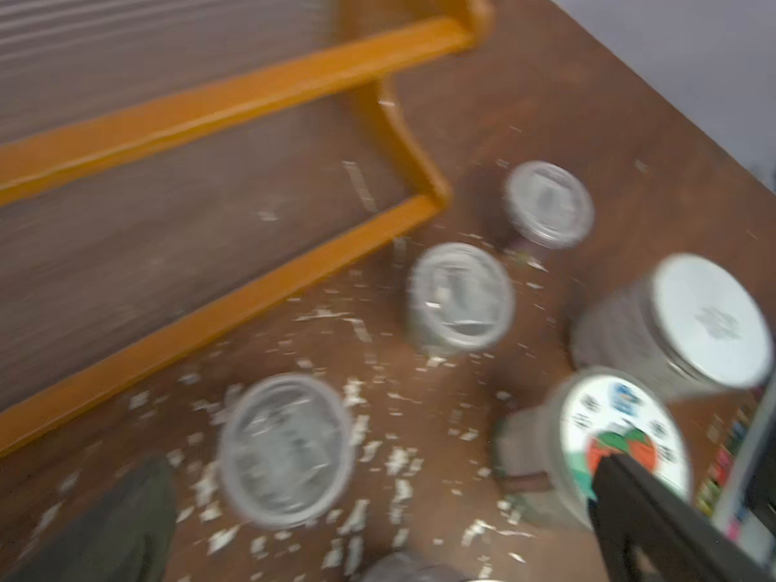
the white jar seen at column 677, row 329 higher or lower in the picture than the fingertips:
higher
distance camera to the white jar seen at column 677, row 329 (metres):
0.276
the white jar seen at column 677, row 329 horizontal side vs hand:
right
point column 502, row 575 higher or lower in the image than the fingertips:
lower
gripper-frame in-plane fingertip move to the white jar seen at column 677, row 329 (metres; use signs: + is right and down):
[0.190, 0.090]
